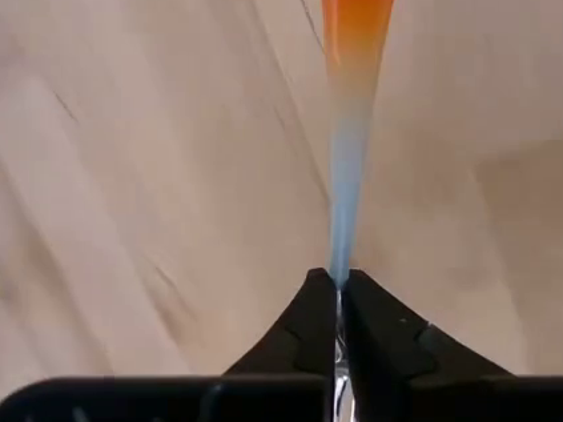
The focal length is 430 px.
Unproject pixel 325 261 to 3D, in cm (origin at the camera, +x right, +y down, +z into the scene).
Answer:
(1.6, 1.8, 15.3)

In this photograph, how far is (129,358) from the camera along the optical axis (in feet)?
0.676

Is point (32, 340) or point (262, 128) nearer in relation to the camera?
point (262, 128)

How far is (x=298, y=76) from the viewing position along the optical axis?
0.134 m

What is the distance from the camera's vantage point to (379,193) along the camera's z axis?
0.138m

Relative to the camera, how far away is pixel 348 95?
130 millimetres

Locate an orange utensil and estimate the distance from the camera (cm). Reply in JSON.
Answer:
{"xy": [356, 1], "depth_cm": 11.7}

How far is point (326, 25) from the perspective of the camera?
0.126 metres

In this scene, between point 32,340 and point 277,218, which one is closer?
point 277,218

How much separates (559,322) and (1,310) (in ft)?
0.822

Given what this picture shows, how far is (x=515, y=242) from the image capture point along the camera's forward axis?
0.128 metres

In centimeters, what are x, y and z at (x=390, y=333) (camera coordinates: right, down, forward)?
(1.8, 2.0, 7.0)

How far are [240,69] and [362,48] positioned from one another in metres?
0.040

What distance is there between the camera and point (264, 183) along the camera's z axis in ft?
0.493

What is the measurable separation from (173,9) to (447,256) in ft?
0.391

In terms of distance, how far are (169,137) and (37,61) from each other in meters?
0.060

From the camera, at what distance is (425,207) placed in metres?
0.134

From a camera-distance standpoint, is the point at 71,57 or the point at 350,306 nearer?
the point at 350,306
